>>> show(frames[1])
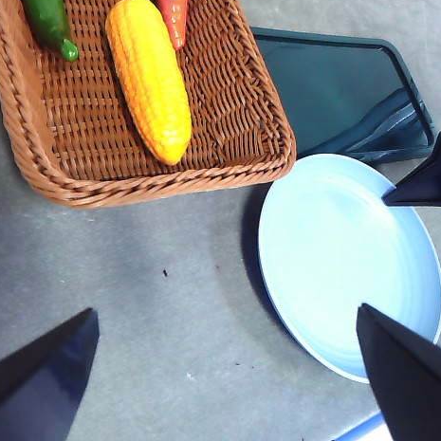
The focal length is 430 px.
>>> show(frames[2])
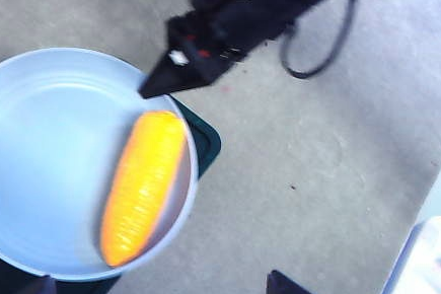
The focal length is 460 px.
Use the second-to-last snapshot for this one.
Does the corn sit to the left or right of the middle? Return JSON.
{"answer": "left"}
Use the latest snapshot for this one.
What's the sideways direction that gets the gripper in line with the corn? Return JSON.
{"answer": "left"}
